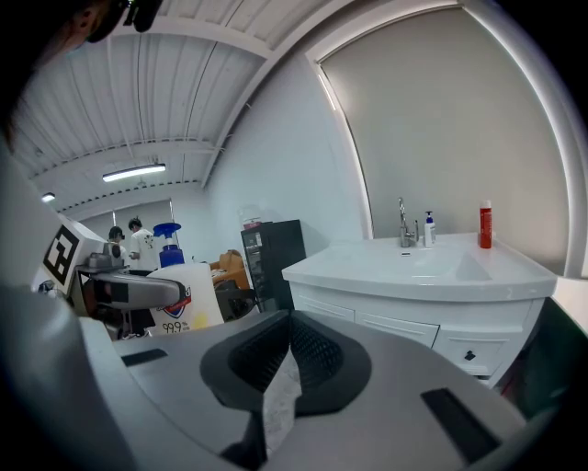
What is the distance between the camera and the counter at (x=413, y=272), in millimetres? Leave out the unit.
358
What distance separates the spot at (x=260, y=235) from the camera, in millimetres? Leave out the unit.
971
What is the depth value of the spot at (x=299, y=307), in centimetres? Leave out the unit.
68.3
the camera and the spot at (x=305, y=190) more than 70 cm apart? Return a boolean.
true
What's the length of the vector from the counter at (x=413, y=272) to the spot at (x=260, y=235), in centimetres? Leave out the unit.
88.2
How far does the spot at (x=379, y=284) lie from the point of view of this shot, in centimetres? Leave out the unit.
36.8
